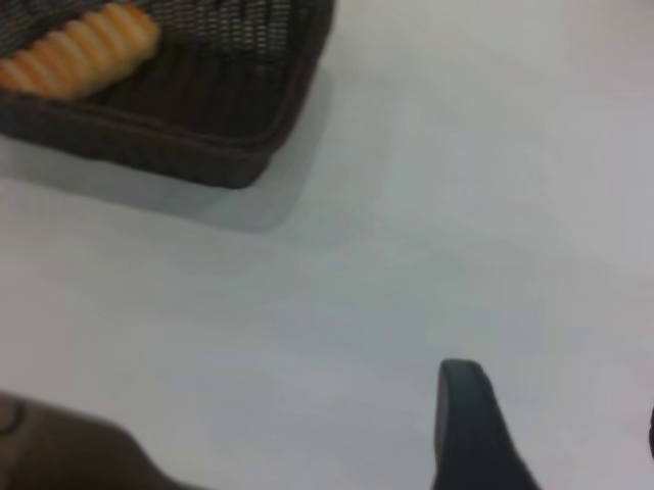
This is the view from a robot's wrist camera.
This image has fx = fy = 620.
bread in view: true
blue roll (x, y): can't see any blue roll
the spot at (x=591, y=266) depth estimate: 50cm
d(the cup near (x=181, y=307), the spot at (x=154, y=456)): cup not found
